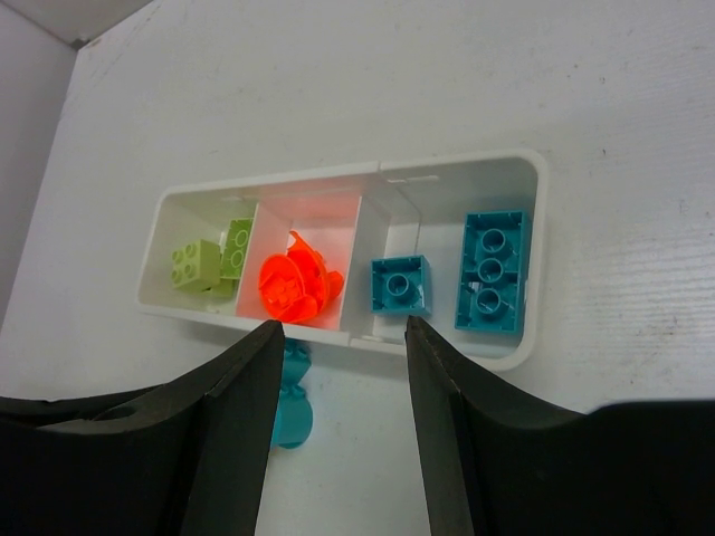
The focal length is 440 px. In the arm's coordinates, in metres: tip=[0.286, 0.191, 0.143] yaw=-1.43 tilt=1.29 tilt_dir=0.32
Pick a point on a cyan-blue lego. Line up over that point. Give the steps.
Cyan-blue lego: at (497, 237)
Going straight down, the gripper lands at: (468, 370)
Offset right in the image: about 0.031 m
Offset up in the image: about 0.063 m
Image right, in the arm's axes = (cos(yaw), sin(yaw)) = (cos(-1.43), sin(-1.43)) = (0.140, -0.990)
Image up, in the arm's axes = (-sin(yaw), cos(yaw)) = (0.990, 0.140)
Move = offset right * image right + offset up * image up = 0.031 * (0.140, -0.990) + 0.063 * (0.990, 0.140) = (0.067, -0.022) m
Goal = tip + move = (0.286, 0.191) + (0.067, -0.022) = (0.353, 0.169) m
Distance to move = sqrt(0.067^2 + (-0.022)^2) = 0.071 m
Lined up already (within 0.02 m)? 0.071 >= 0.02, so no
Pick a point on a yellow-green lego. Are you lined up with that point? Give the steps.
Yellow-green lego: at (197, 261)
Going straight down, the gripper lands at: (468, 370)
Offset right in the image: about -0.175 m
Offset up in the image: about 0.086 m
Image right, in the arm's axes = (cos(yaw), sin(yaw)) = (cos(-1.43), sin(-1.43)) = (0.140, -0.990)
Image up, in the arm's axes = (-sin(yaw), cos(yaw)) = (0.990, 0.140)
Move = offset right * image right + offset up * image up = -0.175 * (0.140, -0.990) + 0.086 * (0.990, 0.140) = (0.061, 0.185) m
Goal = tip + move = (0.286, 0.191) + (0.061, 0.185) = (0.347, 0.376) m
Distance to move = sqrt(0.061^2 + 0.185^2) = 0.195 m
Lined up (within 0.02 m)? 0.195 >= 0.02, so no
